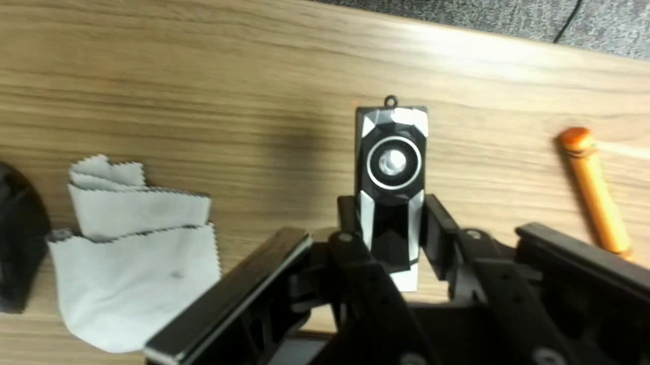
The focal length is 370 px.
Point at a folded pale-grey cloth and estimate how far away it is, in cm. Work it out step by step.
Pixel: (137, 276)
Edges: (53, 262), (215, 239)
Apparent size = sqrt((215 - 53)^2 + (262 - 239)^2) = 164 px
Real size: about 10.1 cm
Distance = focal length * real size / apparent size = 370 * 10.1 / 164 = 22.8 cm
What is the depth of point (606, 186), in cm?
24.6
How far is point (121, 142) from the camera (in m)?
0.229
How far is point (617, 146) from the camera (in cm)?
24.9
